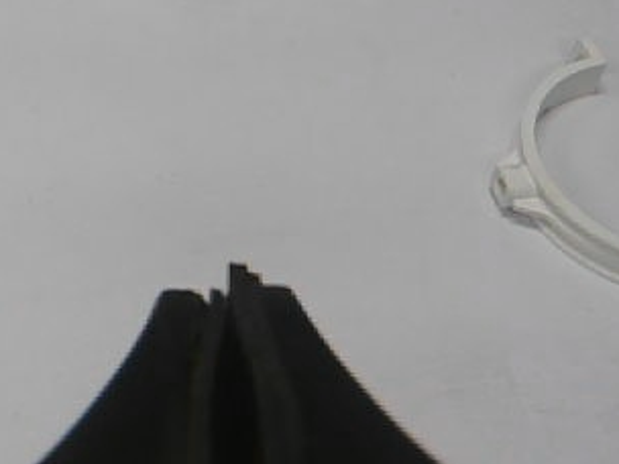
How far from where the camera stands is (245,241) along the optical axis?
417mm

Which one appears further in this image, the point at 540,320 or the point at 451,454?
the point at 540,320

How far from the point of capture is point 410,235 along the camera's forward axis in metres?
0.43

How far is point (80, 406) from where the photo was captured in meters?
0.37

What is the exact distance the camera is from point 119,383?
0.10 meters

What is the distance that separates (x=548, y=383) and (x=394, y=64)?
0.17m

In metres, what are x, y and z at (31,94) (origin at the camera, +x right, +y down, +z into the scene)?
(-0.129, -0.063, 0.453)

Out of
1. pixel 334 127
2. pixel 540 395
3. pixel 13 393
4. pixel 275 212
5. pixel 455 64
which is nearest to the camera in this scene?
pixel 13 393

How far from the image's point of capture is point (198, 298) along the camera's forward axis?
0.417 ft

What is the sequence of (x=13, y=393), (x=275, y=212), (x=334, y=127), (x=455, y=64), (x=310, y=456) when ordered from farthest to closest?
(x=455, y=64) → (x=334, y=127) → (x=275, y=212) → (x=13, y=393) → (x=310, y=456)

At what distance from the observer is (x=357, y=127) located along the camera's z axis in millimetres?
463

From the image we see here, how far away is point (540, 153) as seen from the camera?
46.3cm

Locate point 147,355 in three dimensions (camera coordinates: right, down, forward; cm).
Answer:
(-1.7, 1.3, 10.5)

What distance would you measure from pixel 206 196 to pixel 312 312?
2.77 inches

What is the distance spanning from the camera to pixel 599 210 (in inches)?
17.59

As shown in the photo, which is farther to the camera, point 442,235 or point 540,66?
point 540,66

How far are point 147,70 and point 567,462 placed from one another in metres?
0.25

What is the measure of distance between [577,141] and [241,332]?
0.39 m

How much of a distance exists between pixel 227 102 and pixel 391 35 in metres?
0.10

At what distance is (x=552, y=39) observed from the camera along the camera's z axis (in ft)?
1.68

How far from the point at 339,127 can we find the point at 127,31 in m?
0.12

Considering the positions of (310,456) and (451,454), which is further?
(451,454)

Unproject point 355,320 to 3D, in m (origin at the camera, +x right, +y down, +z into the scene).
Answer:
(0.018, 0.034, 0.401)
